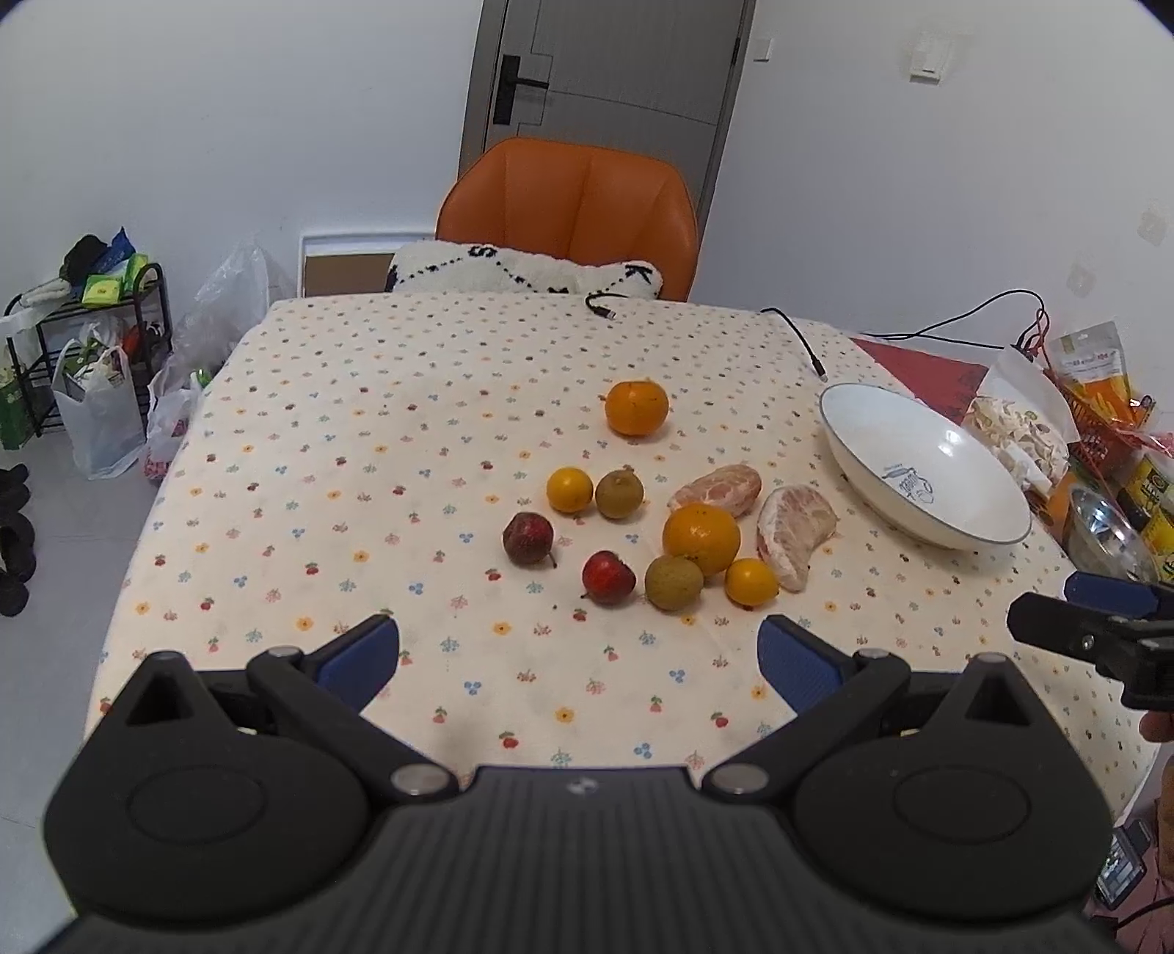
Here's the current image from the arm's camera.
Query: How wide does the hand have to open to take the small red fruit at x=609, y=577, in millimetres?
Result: 25
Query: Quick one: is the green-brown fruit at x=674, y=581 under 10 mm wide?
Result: No
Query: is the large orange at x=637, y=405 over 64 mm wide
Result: No
